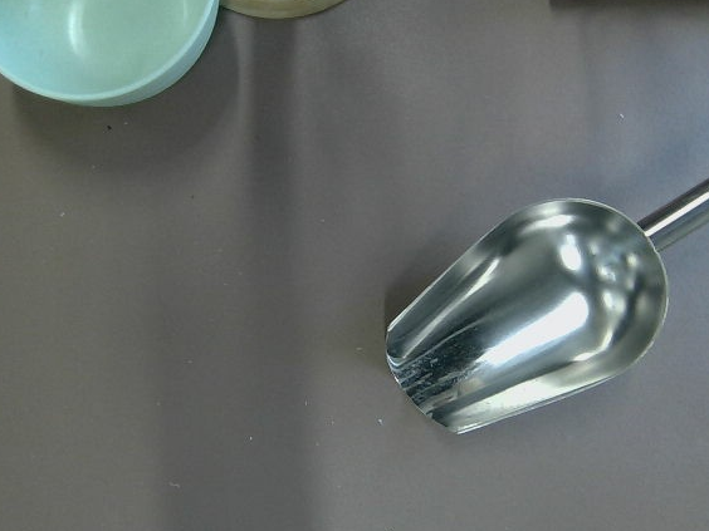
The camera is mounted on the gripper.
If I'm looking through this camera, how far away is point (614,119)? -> about 33.9 cm
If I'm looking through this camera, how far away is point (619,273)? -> about 30.6 cm
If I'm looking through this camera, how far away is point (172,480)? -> about 33.1 cm
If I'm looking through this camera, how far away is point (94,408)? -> about 33.4 cm
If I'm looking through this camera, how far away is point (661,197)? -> about 33.6 cm
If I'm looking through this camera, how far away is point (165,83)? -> about 30.4 cm
